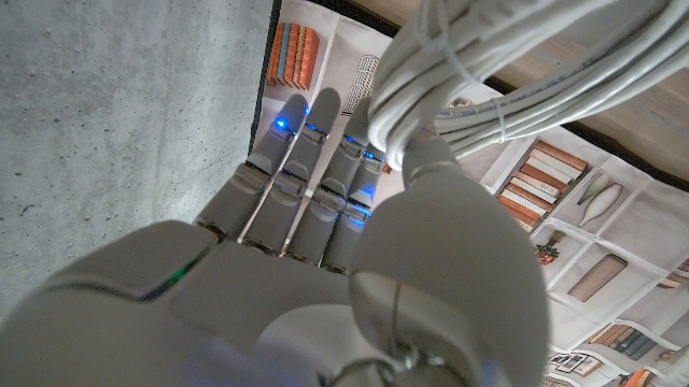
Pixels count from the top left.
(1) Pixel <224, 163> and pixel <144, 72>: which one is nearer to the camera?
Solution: pixel <144, 72>
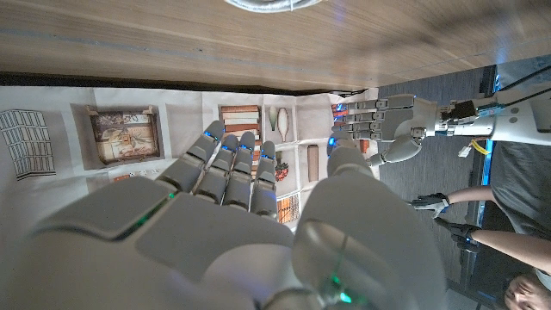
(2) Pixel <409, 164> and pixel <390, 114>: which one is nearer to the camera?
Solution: pixel <390, 114>
